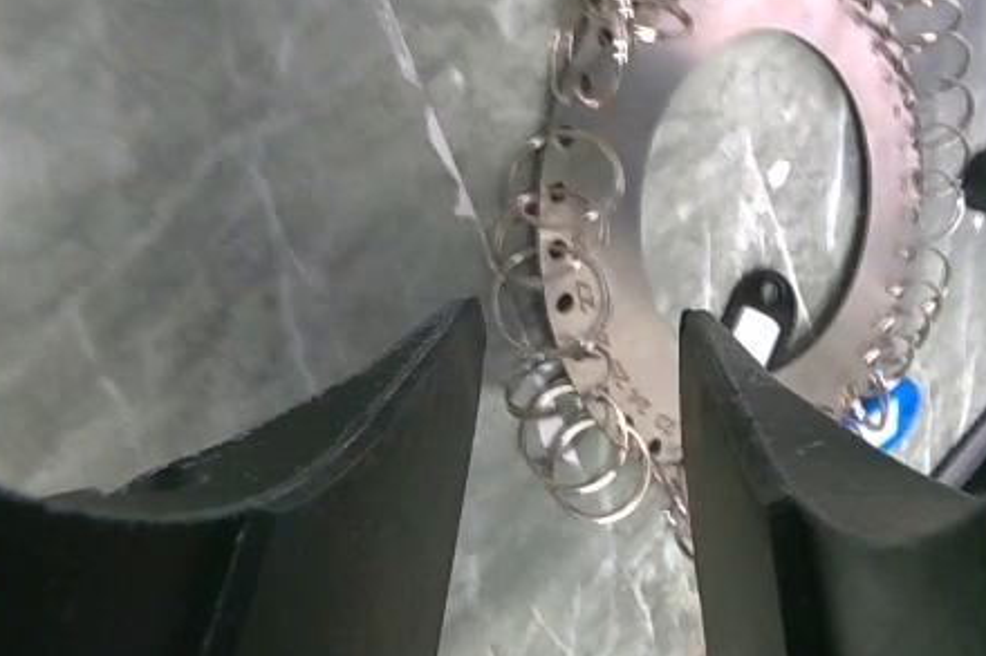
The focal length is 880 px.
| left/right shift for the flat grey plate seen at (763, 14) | Right: 1.6 inches |
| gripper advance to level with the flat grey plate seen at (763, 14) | 3.7 inches |
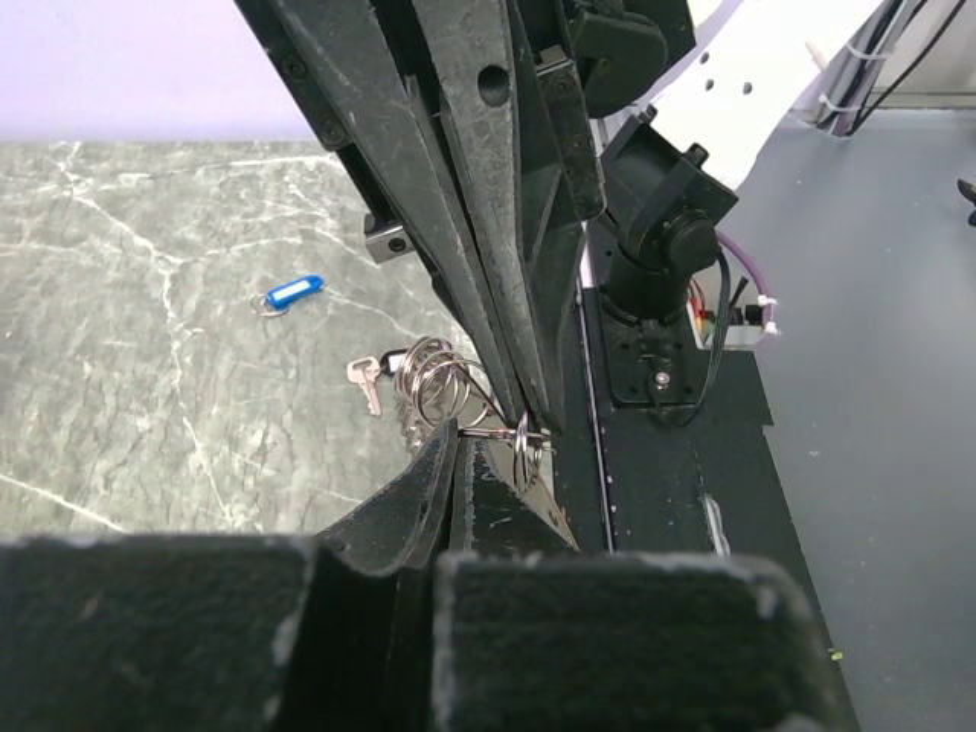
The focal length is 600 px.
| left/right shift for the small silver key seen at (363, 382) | Left: 3.5 inches |
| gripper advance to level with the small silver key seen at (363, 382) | 7.7 inches |
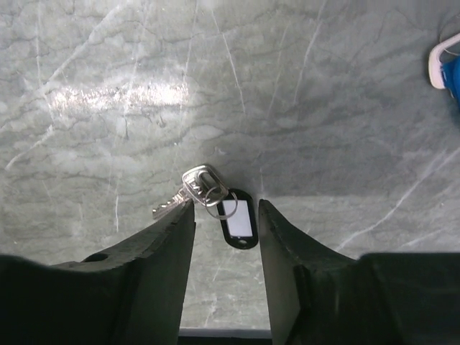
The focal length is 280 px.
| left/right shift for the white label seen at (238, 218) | Right: 0.3 inches |
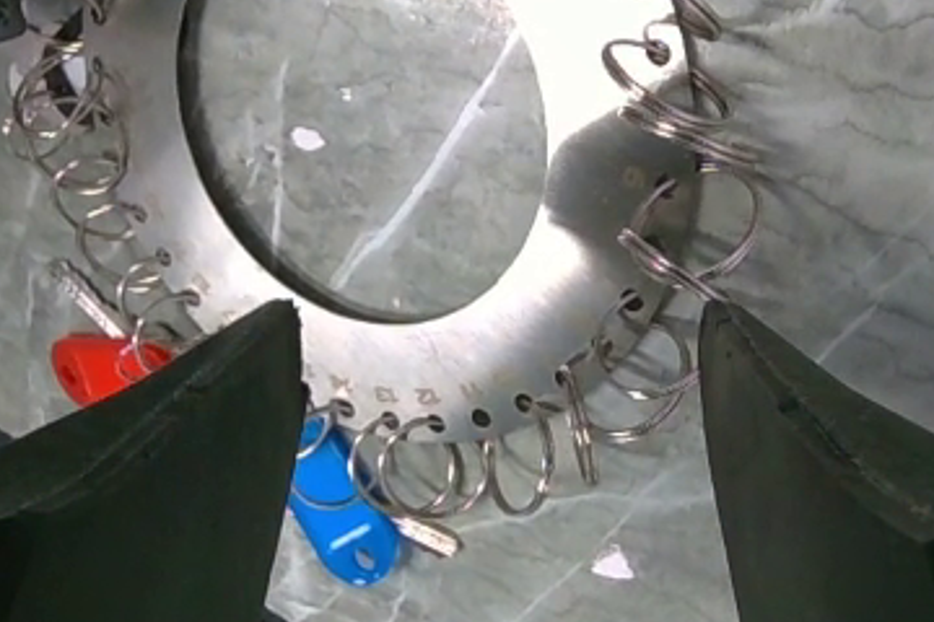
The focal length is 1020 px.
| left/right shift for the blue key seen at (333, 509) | Left: 1.6 inches |
